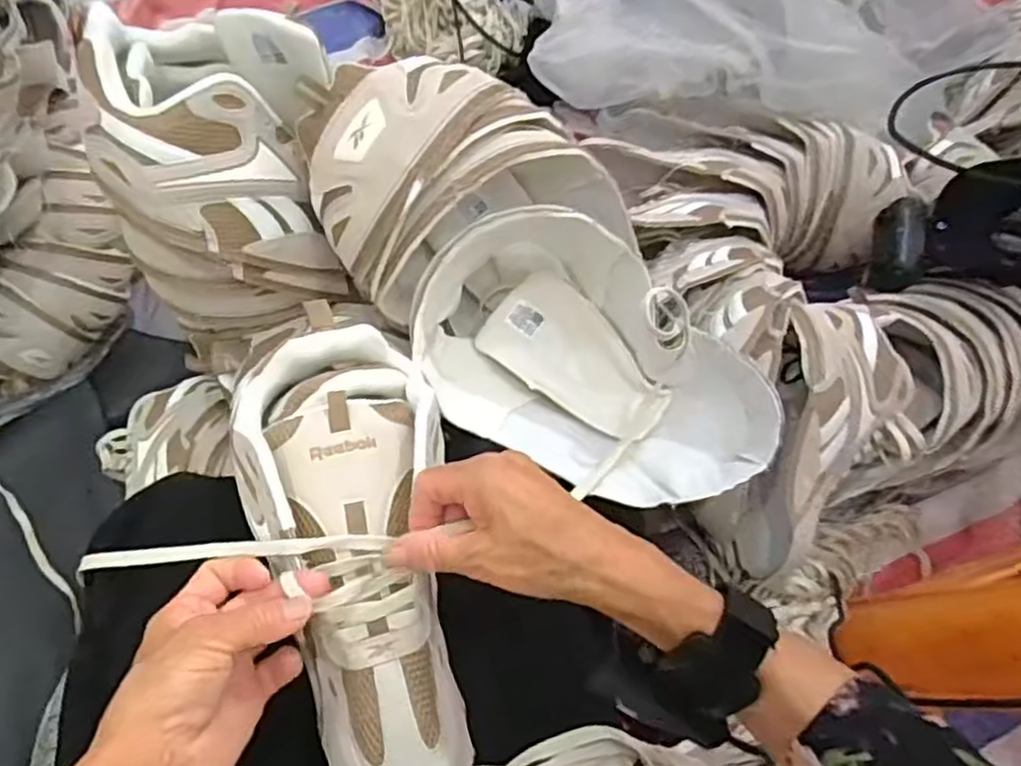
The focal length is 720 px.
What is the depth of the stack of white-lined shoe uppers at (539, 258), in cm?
50.7
